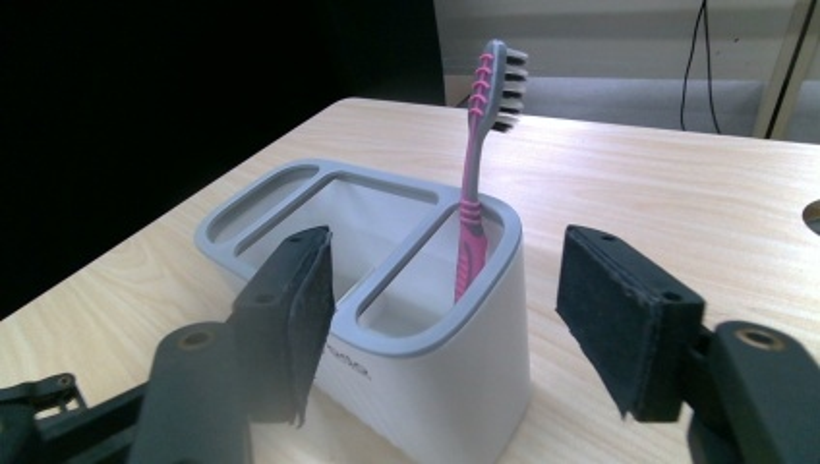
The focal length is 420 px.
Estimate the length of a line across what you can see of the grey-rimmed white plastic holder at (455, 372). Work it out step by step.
True size ≈ 17.4 cm
Edges: (298, 161), (519, 420)
Size in pixels = √((519 - 298)² + (420 - 161)²) = 340 px
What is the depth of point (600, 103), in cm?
166.2
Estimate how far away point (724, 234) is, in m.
0.265
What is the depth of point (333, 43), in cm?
111.8
